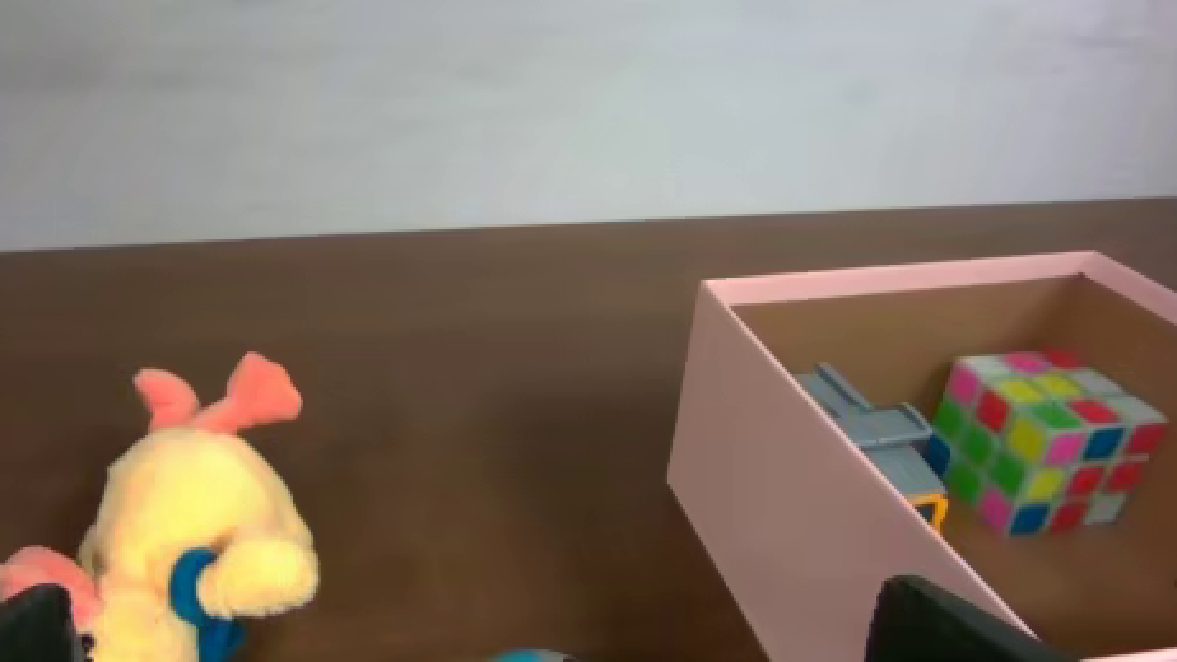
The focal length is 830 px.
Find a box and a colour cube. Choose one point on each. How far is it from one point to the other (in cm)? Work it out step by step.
Box: at (1157, 594), depth ≈ 32.6 cm
Colour cube: at (1045, 441), depth ≈ 32.8 cm
Offset across the image ≈ 7.5 cm
Depth offset = 32.8 − 32.6 = 0.2 cm
Distance = √(offset across the image² + depth offset²) = √(7.5² + 0.2²) = 7.5 cm
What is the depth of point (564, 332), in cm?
49.9
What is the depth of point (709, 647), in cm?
30.1
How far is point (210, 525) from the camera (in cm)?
27.8
